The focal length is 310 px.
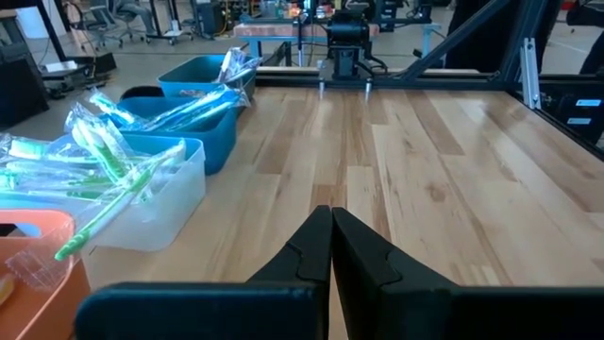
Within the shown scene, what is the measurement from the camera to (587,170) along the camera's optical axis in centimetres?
40.7

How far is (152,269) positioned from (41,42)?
490.7 centimetres

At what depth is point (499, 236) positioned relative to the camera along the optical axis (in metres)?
0.309

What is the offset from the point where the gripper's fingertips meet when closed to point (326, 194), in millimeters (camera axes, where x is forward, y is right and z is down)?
(268, 17, 6)

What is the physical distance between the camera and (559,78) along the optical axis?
676 millimetres

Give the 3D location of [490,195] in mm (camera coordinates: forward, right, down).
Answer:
(367, 225, 27)

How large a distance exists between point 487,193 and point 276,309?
0.405m

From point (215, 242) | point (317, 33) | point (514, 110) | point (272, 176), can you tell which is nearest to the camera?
point (215, 242)

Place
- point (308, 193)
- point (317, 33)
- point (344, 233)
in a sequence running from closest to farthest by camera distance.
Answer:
point (344, 233)
point (308, 193)
point (317, 33)

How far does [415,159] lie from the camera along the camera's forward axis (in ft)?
1.446

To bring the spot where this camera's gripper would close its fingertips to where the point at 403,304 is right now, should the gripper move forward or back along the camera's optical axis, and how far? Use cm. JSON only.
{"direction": "back", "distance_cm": 6.0}

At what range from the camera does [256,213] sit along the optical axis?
34.9cm

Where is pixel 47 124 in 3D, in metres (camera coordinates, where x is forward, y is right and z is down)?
(2.642, -2.239, -0.429)

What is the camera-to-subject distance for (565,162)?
42.4 centimetres

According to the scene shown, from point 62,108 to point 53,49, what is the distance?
53.39 inches

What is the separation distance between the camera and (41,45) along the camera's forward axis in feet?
12.118

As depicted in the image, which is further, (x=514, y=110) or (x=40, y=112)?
(x=40, y=112)

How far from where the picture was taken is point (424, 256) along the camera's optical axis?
0.292m

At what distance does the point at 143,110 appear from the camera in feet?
1.598

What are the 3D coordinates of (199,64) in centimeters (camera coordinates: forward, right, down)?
(65.0, -22.3, -23.2)

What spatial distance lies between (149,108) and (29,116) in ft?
10.689

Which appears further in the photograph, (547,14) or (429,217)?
(547,14)

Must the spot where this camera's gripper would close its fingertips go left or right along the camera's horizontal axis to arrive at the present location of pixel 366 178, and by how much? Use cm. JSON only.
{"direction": "right", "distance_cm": 7.2}

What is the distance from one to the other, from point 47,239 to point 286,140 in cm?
34.7

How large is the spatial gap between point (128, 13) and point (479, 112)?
5.394m

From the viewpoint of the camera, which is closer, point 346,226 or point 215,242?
point 346,226

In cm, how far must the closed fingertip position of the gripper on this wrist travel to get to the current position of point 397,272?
4.8
